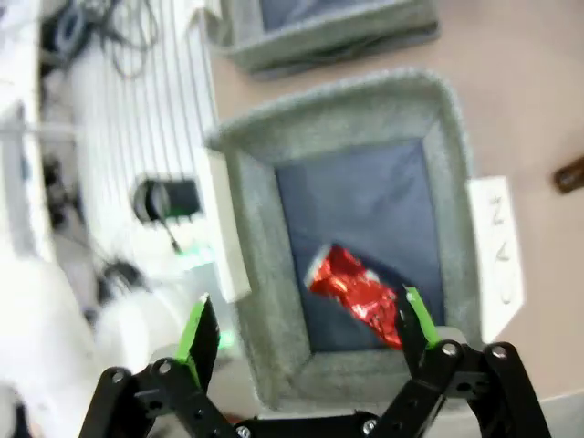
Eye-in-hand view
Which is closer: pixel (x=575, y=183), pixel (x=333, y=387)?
pixel (x=575, y=183)

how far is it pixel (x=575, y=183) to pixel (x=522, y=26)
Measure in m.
0.181 m

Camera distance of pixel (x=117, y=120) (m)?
0.621 m

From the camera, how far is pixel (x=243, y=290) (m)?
0.309 m

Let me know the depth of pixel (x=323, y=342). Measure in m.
0.370 m

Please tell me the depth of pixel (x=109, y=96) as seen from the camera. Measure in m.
0.620 m

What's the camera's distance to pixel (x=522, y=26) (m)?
0.255 m

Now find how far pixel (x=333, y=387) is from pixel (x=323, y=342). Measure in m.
0.059 m

